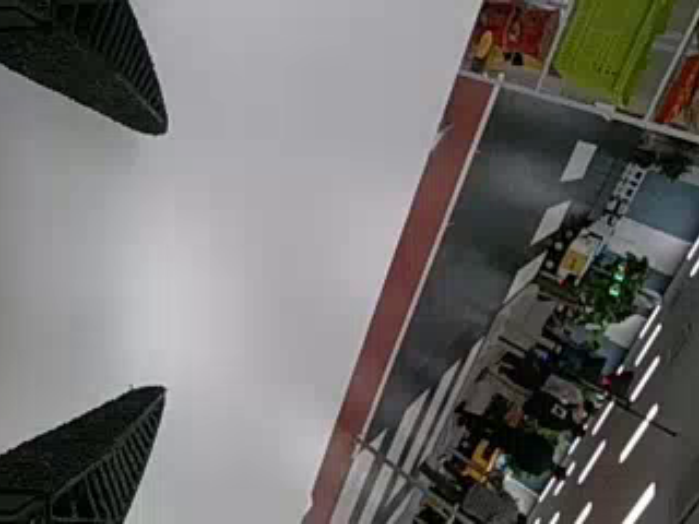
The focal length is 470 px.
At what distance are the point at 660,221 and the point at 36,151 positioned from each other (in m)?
10.476

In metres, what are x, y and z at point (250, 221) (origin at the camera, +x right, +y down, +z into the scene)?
(-0.064, -0.026, 0.310)

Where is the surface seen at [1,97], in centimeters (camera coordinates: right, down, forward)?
(-12.6, -6.0, 17.1)

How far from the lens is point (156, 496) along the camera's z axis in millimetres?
367

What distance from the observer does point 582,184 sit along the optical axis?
7.093m

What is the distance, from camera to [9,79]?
171mm

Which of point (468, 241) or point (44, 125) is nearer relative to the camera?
point (44, 125)

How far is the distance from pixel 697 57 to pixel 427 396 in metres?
4.094

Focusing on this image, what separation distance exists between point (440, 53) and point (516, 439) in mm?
7329

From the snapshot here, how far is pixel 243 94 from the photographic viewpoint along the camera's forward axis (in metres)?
0.259

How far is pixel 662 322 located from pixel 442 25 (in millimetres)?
9967

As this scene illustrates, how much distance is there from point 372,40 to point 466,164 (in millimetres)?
2677

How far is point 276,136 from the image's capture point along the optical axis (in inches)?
11.57

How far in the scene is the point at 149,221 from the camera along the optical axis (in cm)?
24.8

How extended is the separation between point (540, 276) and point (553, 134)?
393.0 centimetres

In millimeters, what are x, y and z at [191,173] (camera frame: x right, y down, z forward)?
(-85, -48, 255)

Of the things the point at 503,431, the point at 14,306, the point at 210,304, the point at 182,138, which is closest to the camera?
the point at 14,306

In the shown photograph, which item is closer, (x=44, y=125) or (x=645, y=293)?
(x=44, y=125)

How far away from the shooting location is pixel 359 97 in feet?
1.129

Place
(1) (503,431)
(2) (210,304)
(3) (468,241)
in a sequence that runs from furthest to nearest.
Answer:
(1) (503,431)
(3) (468,241)
(2) (210,304)

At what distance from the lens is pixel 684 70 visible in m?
1.066

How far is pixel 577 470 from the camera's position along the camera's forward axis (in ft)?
26.014

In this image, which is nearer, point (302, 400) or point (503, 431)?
point (302, 400)
